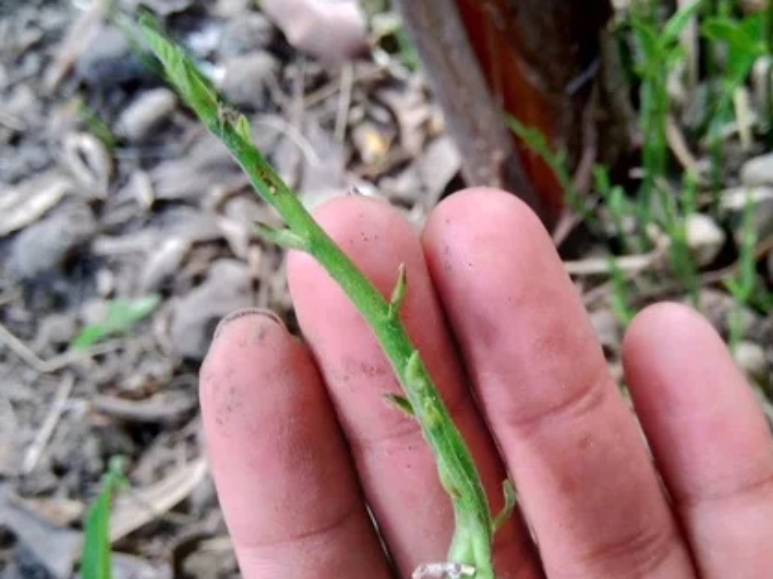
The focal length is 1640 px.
**Question:** open gripper how much for the wood chip at (154, 500), in inches? Leave out the unit.
**Answer:** 0.3

**Question:** Is the wood chip at (154, 500) nearer the camera than the green plant stalk at (386, 334), or is it the reverse?
**Answer:** green plant stalk

**Question:** How far does the wood chip at (154, 500) sit from the green plant stalk at (386, 334), in inches? Leave out the unit.
**Answer:** 5.3

